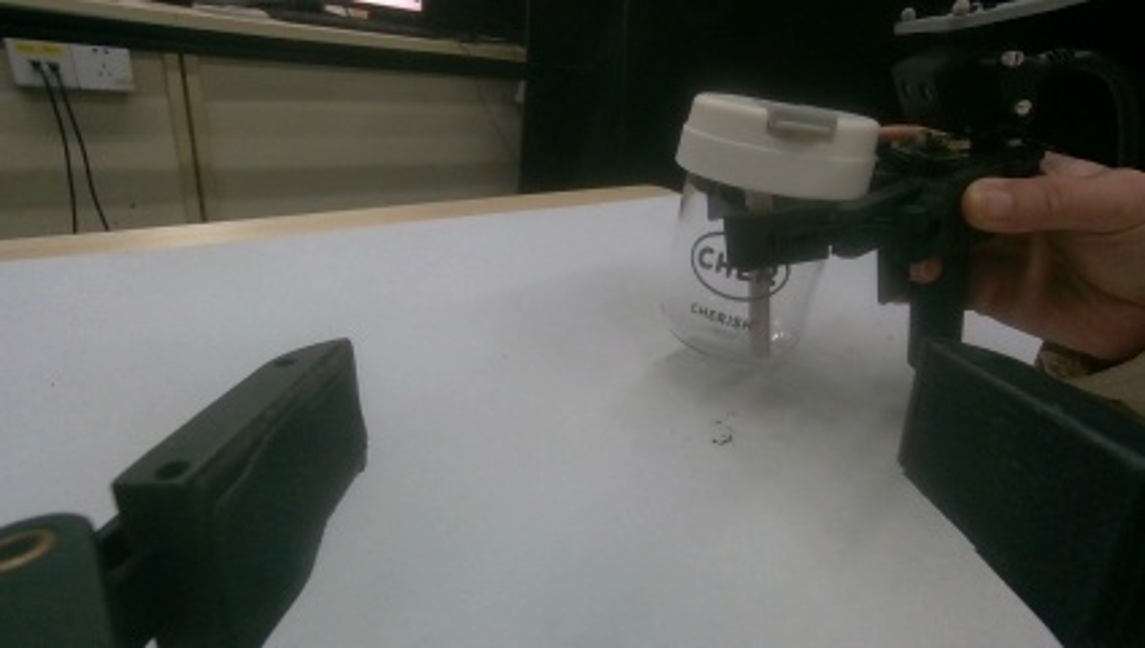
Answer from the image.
[INFO] the lid located at (784, 149) width, estimated: 3 cm
[INFO] max dimension of the lid located at (784, 149): 8 cm
